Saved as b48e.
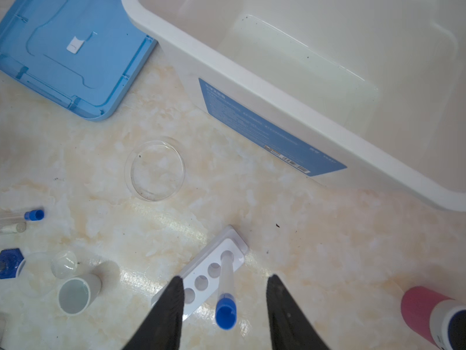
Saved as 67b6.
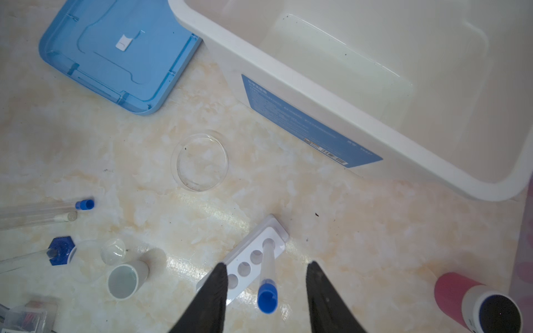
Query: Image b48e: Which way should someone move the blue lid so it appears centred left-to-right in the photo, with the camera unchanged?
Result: right
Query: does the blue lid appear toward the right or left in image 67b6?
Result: left
